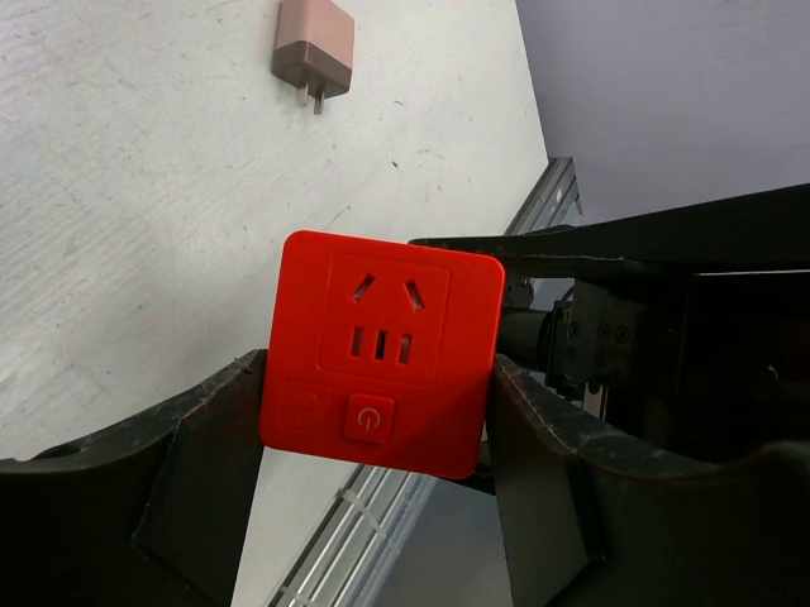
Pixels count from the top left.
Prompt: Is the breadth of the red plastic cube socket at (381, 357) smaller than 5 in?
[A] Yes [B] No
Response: A

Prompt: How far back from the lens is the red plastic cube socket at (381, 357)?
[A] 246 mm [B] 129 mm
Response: B

